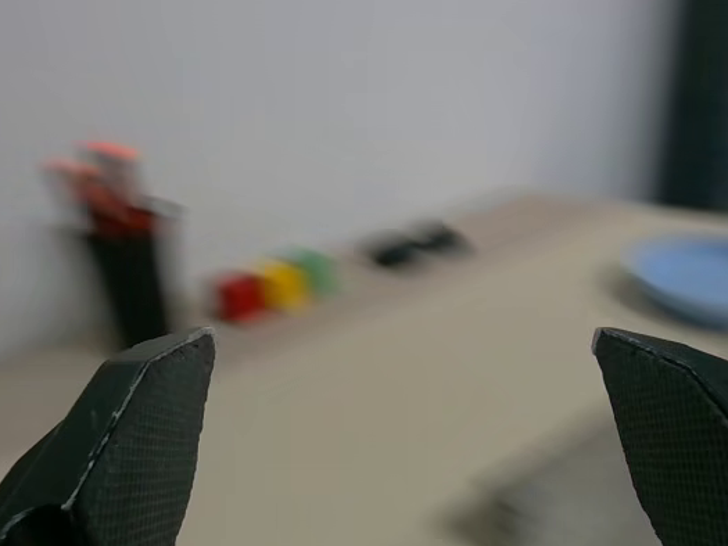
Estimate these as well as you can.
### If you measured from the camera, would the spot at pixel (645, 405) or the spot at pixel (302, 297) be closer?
The spot at pixel (645, 405).

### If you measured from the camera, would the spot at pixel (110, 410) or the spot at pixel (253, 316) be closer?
The spot at pixel (110, 410).

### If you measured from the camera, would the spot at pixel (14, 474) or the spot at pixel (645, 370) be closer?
The spot at pixel (14, 474).

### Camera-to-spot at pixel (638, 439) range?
~8.8cm.

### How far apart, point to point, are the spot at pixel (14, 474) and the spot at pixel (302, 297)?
~52.5cm.

